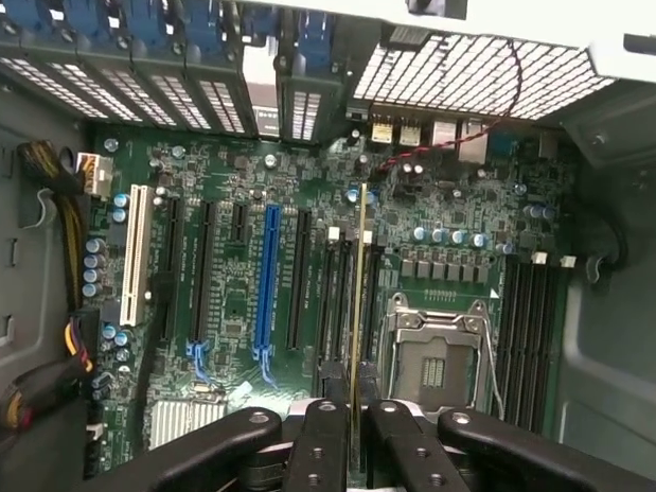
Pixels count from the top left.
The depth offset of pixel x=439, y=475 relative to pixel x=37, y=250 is -15 cm.
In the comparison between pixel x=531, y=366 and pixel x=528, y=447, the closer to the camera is pixel x=528, y=447.
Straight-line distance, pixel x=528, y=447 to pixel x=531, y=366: 22 cm.
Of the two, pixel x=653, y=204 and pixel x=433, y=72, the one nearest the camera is pixel x=433, y=72.
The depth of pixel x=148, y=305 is 26 cm.
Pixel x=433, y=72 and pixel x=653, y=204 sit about 15 cm from each other.
